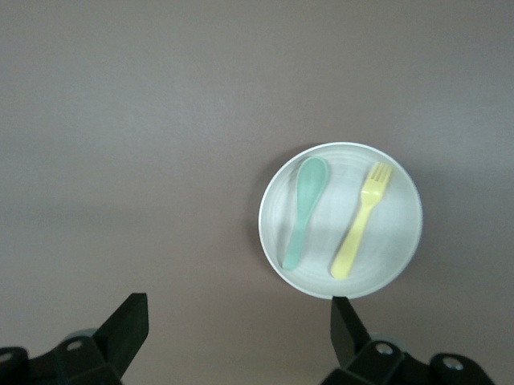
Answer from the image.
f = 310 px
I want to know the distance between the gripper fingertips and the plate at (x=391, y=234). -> Approximately 30 centimetres.
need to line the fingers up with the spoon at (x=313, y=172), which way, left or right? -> Right.
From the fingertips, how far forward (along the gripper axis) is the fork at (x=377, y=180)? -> Approximately 23 centimetres.
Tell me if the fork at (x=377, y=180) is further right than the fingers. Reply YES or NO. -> YES.
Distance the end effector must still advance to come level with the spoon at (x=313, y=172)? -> Approximately 23 centimetres.
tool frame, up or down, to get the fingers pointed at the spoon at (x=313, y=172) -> Up.
